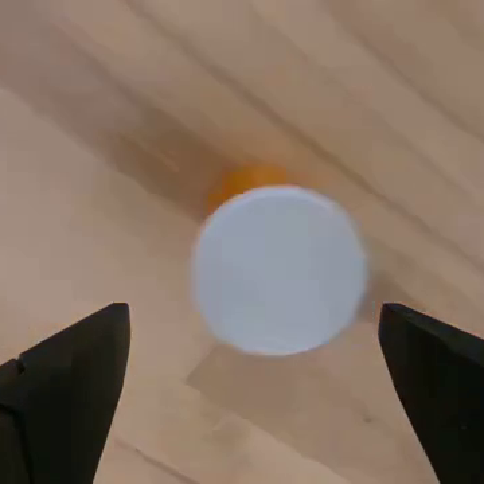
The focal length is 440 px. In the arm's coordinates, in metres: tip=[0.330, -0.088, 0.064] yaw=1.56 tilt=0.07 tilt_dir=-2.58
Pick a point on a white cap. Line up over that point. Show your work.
White cap: pixel (280, 264)
Going straight down, the gripper lands at: (260, 310)
Offset right in the picture ≈ 0.005 m
Offset up in the picture ≈ 0.012 m
Picture right, in the arm's axes = (cos(yaw), sin(yaw)) = (cos(1.56), sin(1.56)) = (0.011, 1.000)
Picture up, in the arm's axes = (-sin(yaw), cos(yaw)) = (-1.000, 0.011)
Move = offset right × picture right + offset up × picture up = 0.005 × (0.011, 1.000) + 0.012 × (-1.000, 0.011) = (-0.012, 0.005) m
Goal = tip + move = (0.330, -0.088) + (-0.012, 0.005) = (0.318, -0.083) m
Length of the move = √((-0.012)² + 0.005²) = 0.013 m
Lined up already (within 0.02 m)? 0.013 < 0.02, so yes
